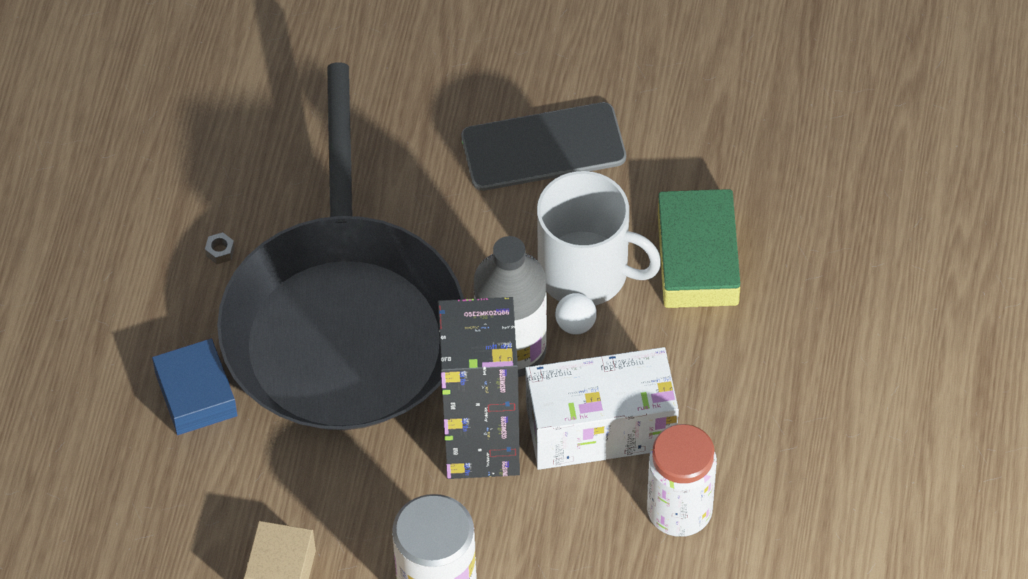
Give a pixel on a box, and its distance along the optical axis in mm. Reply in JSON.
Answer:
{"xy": [599, 407], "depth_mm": 3161}

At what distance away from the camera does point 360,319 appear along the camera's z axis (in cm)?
330.0

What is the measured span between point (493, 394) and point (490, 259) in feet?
0.50

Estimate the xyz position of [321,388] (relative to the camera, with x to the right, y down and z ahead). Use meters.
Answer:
(-0.186, 0.095, 3.260)

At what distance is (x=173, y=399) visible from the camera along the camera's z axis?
322.1 centimetres

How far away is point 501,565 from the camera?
3.16 m

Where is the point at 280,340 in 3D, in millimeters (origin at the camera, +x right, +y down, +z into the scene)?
(-227, 50, 3289)

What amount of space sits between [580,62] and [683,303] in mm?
311

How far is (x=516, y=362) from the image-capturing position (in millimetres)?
3038

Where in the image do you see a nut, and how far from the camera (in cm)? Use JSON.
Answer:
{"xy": [216, 242], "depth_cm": 334.6}

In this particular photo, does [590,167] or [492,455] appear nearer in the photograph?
[492,455]

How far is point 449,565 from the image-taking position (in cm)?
304.9

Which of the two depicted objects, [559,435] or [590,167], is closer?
[559,435]

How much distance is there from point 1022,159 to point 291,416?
0.79 metres

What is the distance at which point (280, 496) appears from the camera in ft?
10.51

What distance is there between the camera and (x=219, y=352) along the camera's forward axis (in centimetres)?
328.7

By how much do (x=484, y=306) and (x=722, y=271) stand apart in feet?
1.04

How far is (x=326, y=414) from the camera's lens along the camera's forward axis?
3245 mm
